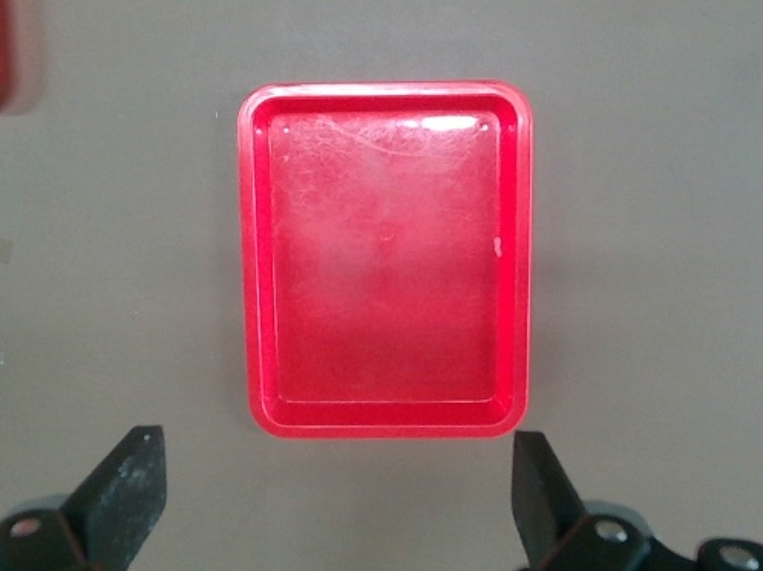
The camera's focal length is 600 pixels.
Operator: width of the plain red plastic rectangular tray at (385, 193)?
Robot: Approximately 26.5 cm
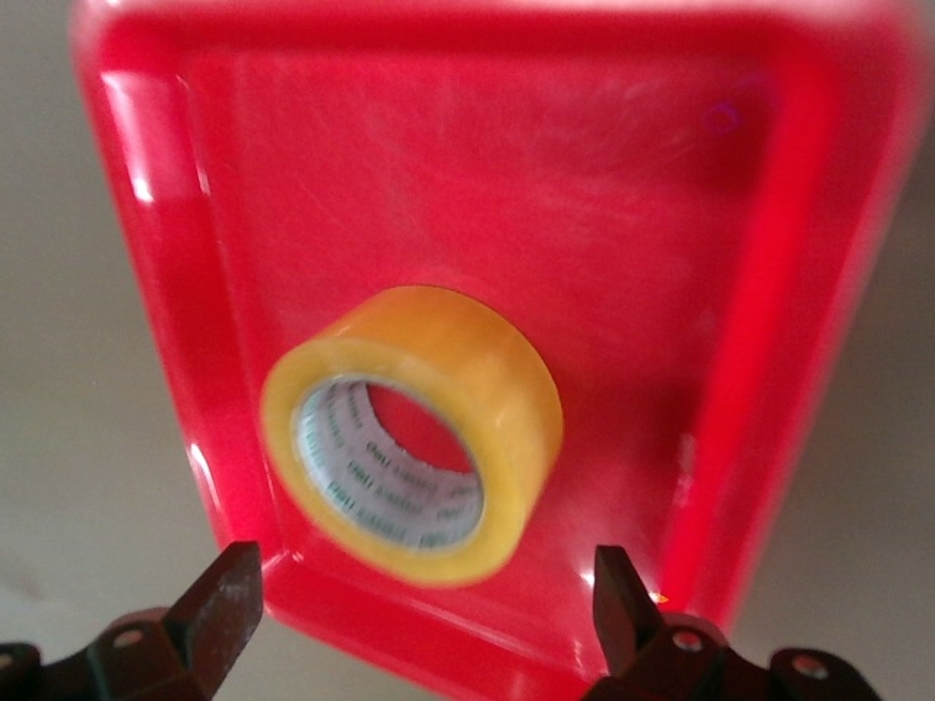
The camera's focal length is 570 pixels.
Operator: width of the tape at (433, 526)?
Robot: Approximately 10.7 cm
